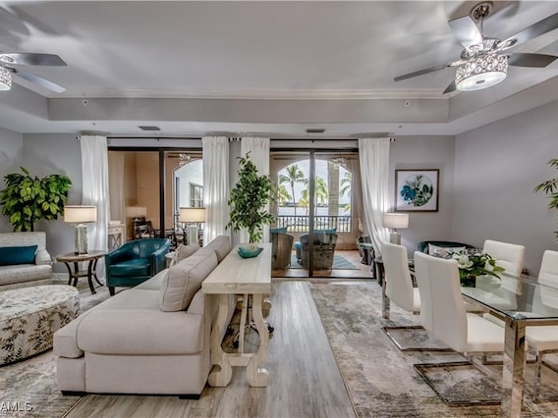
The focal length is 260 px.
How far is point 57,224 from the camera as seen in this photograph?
15.4 feet

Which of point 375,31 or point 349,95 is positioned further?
point 349,95

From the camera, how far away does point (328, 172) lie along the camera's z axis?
5.04 m

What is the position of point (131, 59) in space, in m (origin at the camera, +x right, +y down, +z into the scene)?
(-1.60, -1.62, 2.85)

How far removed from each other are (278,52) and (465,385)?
340 centimetres

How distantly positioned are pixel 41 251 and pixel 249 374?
384 cm

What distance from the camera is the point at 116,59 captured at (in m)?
2.85

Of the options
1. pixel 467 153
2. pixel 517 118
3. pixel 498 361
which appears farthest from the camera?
pixel 467 153

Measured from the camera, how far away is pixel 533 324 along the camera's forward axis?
1613mm

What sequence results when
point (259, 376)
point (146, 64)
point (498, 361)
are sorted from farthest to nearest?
point (146, 64) > point (498, 361) > point (259, 376)

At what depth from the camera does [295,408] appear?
72.2 inches

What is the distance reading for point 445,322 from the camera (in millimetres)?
1924

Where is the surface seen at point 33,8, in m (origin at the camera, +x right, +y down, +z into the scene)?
(-1.96, -1.60, 2.09)

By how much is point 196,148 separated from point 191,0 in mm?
2991

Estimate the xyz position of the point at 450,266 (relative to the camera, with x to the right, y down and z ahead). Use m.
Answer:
(1.17, 0.39, 1.81)

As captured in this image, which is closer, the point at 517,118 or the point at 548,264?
the point at 548,264

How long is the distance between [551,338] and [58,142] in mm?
6777

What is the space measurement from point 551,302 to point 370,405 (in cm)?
151

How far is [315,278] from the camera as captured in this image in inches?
191

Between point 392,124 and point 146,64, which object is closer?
point 146,64

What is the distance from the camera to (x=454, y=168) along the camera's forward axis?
4705 mm

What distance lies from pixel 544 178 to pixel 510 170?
0.46 metres

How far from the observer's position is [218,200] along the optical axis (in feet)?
15.2
